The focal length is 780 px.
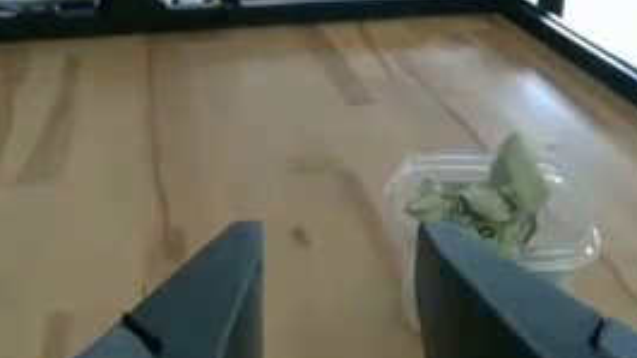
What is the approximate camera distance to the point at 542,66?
0.66m

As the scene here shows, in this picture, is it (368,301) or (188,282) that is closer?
(188,282)

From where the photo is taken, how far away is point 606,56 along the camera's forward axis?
0.63 m

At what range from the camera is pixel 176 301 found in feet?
0.26

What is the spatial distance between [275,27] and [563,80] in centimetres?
27.3

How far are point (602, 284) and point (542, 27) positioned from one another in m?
0.38

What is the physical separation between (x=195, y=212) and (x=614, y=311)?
0.22 metres

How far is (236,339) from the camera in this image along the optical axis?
79 millimetres

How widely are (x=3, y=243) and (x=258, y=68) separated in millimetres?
291

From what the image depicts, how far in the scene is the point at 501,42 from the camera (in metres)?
0.71

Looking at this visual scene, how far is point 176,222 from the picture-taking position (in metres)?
0.43

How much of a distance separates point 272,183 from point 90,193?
10.8cm

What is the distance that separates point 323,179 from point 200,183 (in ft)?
0.24

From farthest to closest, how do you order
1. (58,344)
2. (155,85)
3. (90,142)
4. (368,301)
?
(155,85), (90,142), (368,301), (58,344)

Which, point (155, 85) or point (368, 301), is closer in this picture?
point (368, 301)

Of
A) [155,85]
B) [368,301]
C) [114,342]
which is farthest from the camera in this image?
[155,85]

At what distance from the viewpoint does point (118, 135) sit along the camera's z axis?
0.53 m

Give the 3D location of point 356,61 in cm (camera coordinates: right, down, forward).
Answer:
(3.2, -10.1, 66.7)

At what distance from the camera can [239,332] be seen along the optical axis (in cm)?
8.1

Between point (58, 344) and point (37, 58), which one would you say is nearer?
point (58, 344)

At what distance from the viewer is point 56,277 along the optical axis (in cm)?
38.6

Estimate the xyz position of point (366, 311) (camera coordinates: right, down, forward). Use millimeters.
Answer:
(21, 60, 368)

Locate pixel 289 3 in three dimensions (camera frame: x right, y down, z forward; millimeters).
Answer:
(-29, -171, 757)
